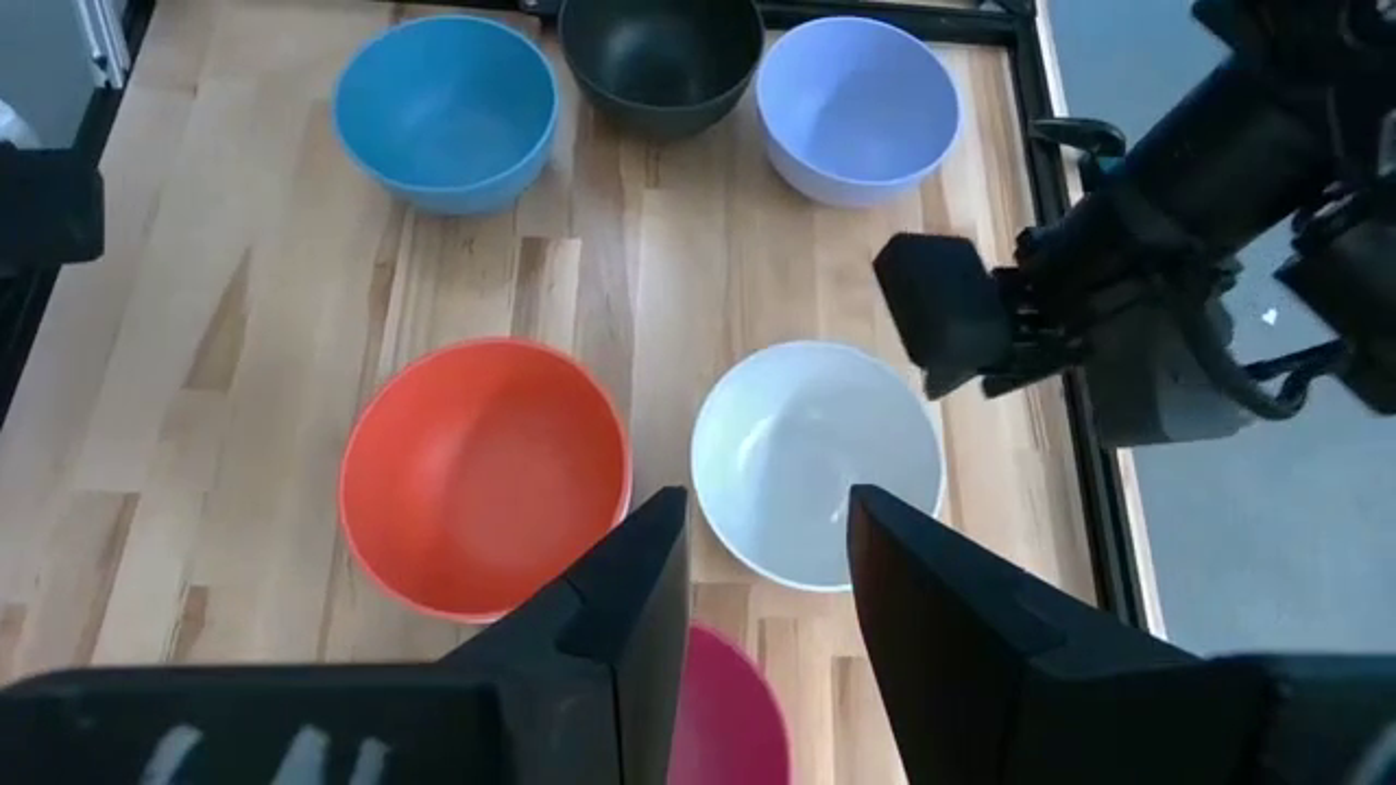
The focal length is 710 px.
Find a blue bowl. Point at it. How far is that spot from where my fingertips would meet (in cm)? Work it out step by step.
Where the fingertips would meet: at (781, 514), depth ≈ 10.9 cm
Blue bowl: at (448, 86), depth ≈ 52.4 cm
Ahead = object depth − fingertip depth = 52.4 − 10.9 = 41.5 cm
Right of the fingertips ≈ -20.8 cm
Down from the fingertips ≈ -24.8 cm
Straight-line distance = √(ahead² + right² + down²) = √(41.5² + (-20.8)² + (-24.8)²) = 52.6 cm
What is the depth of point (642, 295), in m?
0.521
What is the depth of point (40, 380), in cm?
46.3
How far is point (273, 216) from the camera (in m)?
0.517
